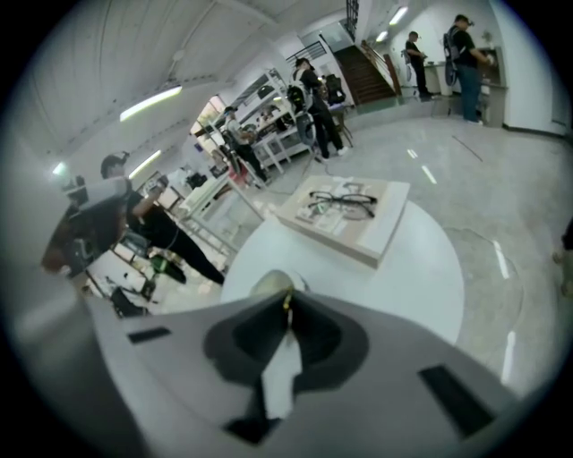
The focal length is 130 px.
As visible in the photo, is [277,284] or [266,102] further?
[266,102]

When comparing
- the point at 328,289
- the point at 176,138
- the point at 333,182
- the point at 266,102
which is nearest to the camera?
the point at 328,289

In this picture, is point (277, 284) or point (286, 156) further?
point (286, 156)

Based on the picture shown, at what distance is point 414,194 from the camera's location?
2.896 ft

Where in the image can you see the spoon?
(288, 304)

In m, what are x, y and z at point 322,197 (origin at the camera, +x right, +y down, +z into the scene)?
(0.074, -0.065, 0.302)

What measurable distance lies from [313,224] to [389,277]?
16.8 centimetres

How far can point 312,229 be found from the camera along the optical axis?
26.9 cm

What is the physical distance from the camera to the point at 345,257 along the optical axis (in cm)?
23.0

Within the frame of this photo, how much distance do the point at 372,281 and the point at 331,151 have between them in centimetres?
252.5

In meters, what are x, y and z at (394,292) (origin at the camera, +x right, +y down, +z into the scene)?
(0.149, 0.098, 0.153)

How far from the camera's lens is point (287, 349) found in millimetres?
177

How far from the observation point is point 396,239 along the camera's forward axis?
0.197 metres

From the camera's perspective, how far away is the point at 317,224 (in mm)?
268

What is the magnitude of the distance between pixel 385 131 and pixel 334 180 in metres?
2.588

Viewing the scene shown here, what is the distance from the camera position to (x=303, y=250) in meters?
0.287

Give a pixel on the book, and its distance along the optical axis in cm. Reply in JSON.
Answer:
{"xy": [354, 224], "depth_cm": 22.0}

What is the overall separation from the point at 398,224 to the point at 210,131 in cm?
809.9

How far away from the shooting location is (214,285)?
5.009ft
